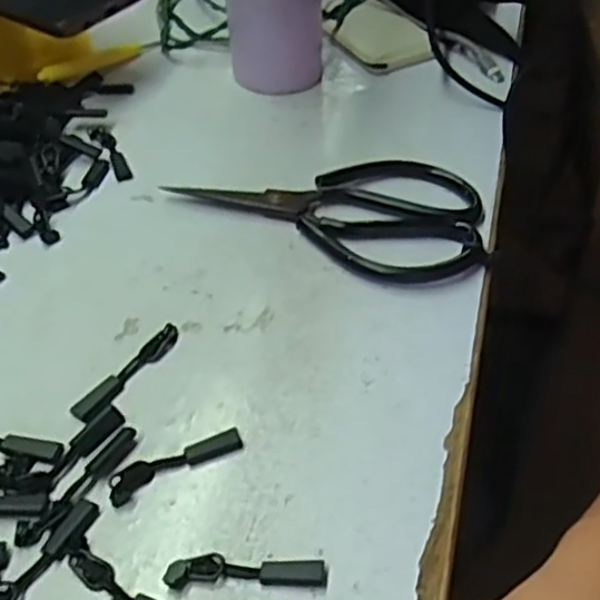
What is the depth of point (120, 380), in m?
0.325
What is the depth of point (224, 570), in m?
0.264
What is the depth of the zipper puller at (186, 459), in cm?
29.7
